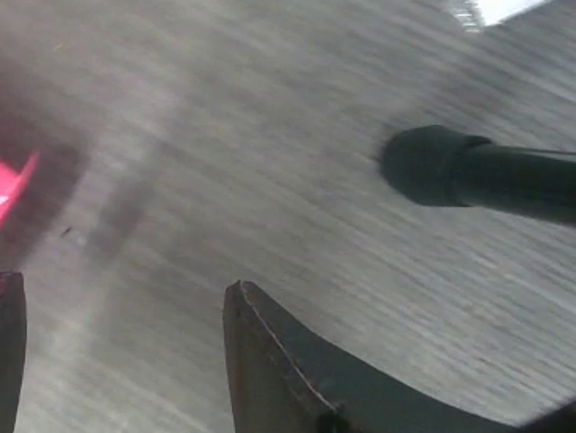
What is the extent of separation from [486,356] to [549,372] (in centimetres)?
1.5

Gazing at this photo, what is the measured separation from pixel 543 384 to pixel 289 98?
0.309 ft

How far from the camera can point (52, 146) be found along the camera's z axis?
0.183 meters

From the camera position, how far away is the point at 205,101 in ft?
0.597

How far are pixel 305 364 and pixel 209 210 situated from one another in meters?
0.092

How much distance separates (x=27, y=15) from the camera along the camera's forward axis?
181 millimetres

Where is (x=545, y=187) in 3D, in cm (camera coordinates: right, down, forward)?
(4.3, -0.5, 12.9)

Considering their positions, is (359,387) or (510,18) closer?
(359,387)

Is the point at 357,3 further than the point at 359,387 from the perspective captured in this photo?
Yes

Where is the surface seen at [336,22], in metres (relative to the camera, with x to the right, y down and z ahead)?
(0.012, -0.049, 0.180)

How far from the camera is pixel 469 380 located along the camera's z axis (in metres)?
0.185

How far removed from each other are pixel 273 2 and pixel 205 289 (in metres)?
0.078

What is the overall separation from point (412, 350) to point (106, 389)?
83 mm

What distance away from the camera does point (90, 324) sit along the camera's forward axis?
18.6 cm

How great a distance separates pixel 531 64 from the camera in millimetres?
180

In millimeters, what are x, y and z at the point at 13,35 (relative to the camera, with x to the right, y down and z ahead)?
(-77, -51, 182)

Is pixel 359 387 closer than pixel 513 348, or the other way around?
pixel 359 387

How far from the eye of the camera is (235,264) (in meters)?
0.184

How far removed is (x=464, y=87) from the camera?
18.1cm

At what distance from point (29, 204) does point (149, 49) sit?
0.055 metres

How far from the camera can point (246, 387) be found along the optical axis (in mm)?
119
